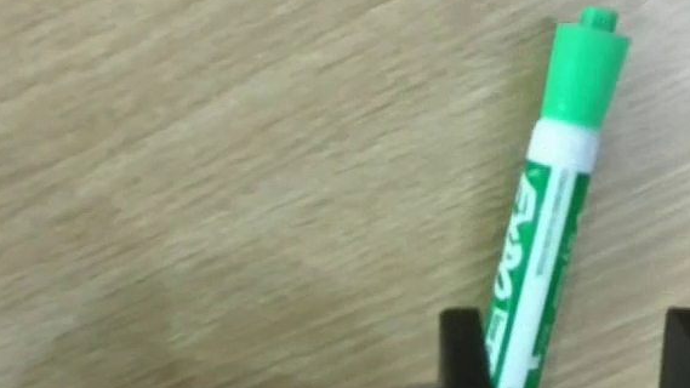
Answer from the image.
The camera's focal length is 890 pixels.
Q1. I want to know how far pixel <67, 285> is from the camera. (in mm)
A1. 240

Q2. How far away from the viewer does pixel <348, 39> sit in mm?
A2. 233

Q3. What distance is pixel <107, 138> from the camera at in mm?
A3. 236

